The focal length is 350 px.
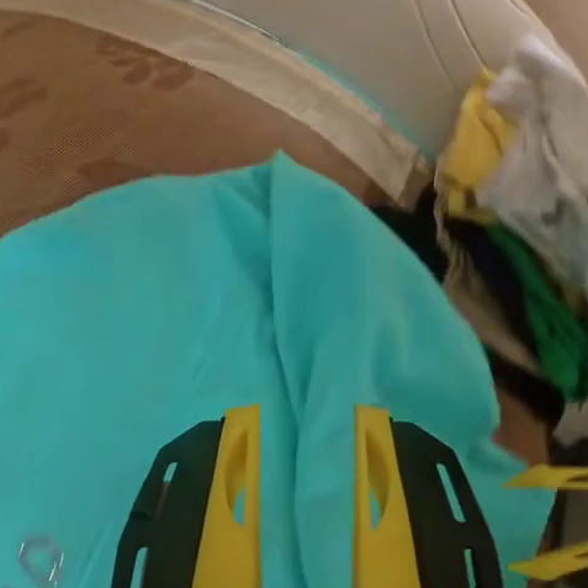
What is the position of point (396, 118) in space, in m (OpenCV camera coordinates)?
(0.150, -0.284, 0.518)

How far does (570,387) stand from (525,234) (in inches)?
9.58

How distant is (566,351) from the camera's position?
0.376 m

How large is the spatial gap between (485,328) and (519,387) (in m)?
0.117

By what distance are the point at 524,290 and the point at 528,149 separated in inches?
6.51

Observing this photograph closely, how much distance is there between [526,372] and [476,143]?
298mm

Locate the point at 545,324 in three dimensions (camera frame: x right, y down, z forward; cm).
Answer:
(31.8, 1.7, 37.7)

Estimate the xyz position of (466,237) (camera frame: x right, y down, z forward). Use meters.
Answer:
(0.190, -0.074, 0.372)

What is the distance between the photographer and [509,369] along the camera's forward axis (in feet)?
1.288

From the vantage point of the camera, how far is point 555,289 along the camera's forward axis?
1.186 feet

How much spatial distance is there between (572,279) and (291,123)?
0.357 metres

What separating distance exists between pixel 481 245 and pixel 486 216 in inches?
1.64

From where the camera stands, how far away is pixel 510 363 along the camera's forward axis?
15.39 inches

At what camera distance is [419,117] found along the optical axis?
0.510 m

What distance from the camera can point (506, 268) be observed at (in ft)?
1.210

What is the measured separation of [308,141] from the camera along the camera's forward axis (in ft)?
1.246

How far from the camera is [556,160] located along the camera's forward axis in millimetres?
293

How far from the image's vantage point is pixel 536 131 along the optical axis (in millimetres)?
325
